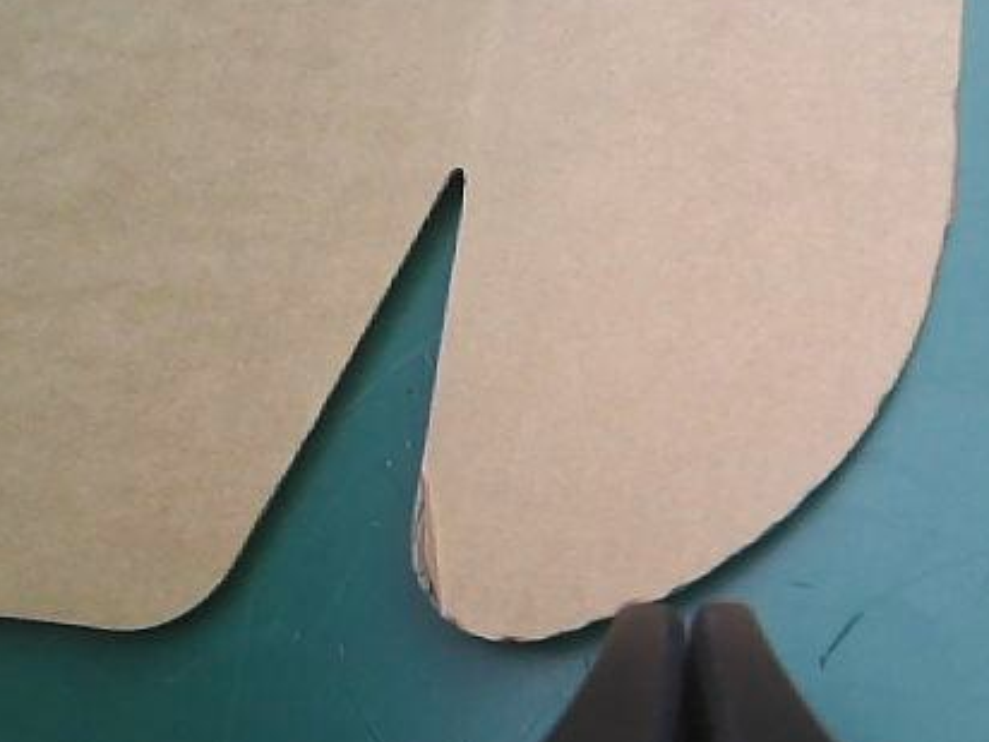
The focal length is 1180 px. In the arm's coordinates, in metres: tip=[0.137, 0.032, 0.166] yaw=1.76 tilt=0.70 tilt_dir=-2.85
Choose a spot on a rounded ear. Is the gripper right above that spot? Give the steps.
Rounded ear: pixel (697, 337)
Where the gripper would land: (712, 726)
Gap right in the picture ~ -0.003 m
Gap up in the picture ~ 0.070 m
Picture right, in the arm's axes = (cos(yaw), sin(yaw)) = (cos(1.76), sin(1.76)) = (-0.188, 0.982)
Picture up, in the arm's axes = (-sin(yaw), cos(yaw)) = (-0.982, -0.188)
Move = gap right * picture right + gap up * picture up = -0.003 * (-0.188, 0.982) + 0.070 * (-0.982, -0.188) = (-0.068, -0.016) m
Target = tip + move = (0.137, 0.032) + (-0.068, -0.016) = (0.069, 0.016) m
Length of the move = sqrt((-0.068)**2 + (-0.016)**2) = 0.070 m
Lined up (within 0.02 m)? 0.070 >= 0.02, so no
